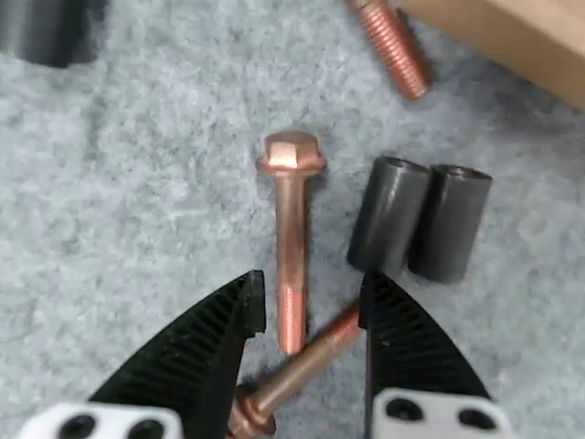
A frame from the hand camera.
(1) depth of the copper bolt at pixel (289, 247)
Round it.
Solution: The copper bolt at pixel (289, 247) sits about 0.13 m away.
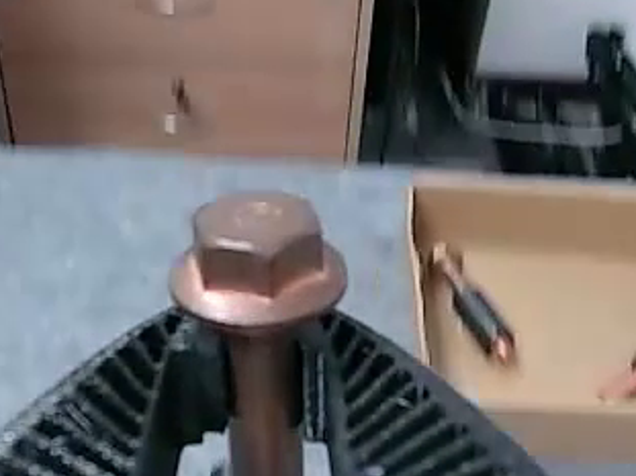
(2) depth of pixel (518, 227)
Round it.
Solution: Pixel (518, 227) sits about 0.52 m away.
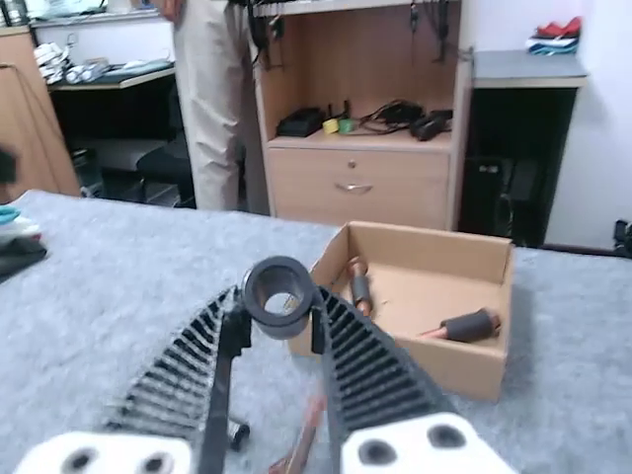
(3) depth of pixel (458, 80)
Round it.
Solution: Pixel (458, 80) sits about 1.04 m away.
